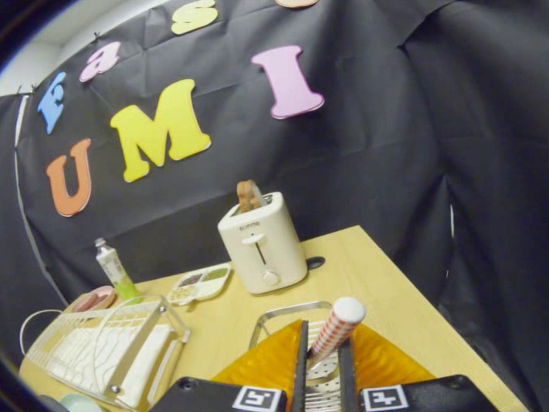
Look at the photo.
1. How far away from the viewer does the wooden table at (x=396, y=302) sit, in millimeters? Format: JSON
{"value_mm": 278}
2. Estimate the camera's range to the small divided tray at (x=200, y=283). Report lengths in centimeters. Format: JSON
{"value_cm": 54.6}
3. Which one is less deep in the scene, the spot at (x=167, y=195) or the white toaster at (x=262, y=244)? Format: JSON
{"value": "white toaster at (x=262, y=244)"}
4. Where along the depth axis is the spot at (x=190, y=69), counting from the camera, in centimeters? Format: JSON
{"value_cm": 66.4}
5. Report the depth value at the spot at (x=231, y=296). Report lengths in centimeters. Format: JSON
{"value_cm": 46.3}
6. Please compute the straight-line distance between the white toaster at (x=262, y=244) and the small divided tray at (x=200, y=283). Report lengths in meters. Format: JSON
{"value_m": 0.259}
